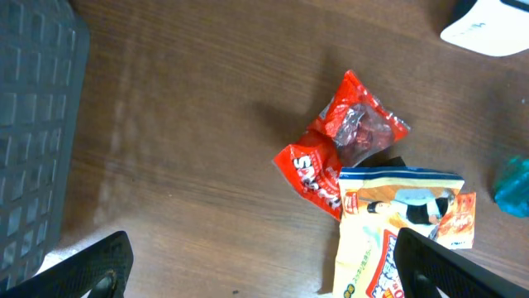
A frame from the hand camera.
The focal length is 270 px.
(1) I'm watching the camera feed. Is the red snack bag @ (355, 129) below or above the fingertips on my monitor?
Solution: above
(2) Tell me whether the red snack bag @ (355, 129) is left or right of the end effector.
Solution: right
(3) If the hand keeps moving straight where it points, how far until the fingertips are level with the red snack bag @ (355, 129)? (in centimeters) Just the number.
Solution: 21.7
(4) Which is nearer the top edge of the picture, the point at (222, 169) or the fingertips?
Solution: the point at (222, 169)
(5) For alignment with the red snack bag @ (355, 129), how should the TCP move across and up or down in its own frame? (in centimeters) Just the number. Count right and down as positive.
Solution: [10.5, 4.3]
